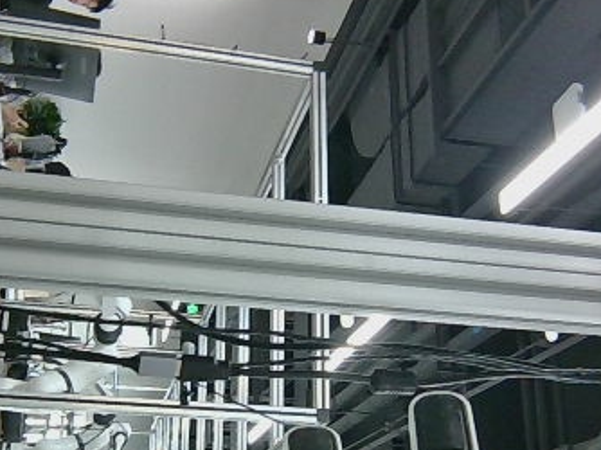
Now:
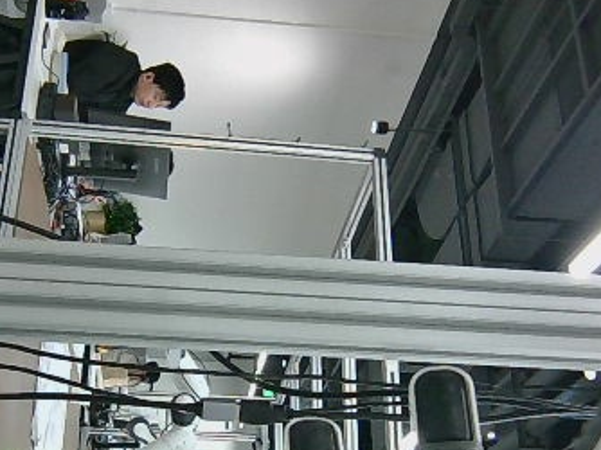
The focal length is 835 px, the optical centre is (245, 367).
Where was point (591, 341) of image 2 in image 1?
[559, 301]
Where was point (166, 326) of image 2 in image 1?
[110, 273]
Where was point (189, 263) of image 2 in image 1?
[133, 201]
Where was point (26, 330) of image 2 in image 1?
out of view
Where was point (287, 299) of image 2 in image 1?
[241, 246]
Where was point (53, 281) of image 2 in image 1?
out of view
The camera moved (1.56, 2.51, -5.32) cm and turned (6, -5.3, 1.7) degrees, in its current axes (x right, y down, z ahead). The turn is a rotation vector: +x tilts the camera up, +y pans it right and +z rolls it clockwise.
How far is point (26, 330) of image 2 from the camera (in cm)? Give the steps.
Match in image 1: out of view, so can't triangulate
Estimated depth ≈ 55.6 cm
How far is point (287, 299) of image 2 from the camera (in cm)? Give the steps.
Match in image 1: (241, 246)
Lens distortion: small
Corrected for the turn = (241, 246) rotated by (-6, 5.3, -1.7) degrees = (316, 333)
Parallax in y = 333 - 299 = 34 px
Pixels from centre = 333 - 367 = -34 px
Depth = (focal length · move down - pixels from centre · move ahead) / parallax = (835 · 2.51 - (-34) · (-5.32)) / 34 = (2095.85 - 180.88) / 34 = 1914.97 / 34 = 56.3 cm
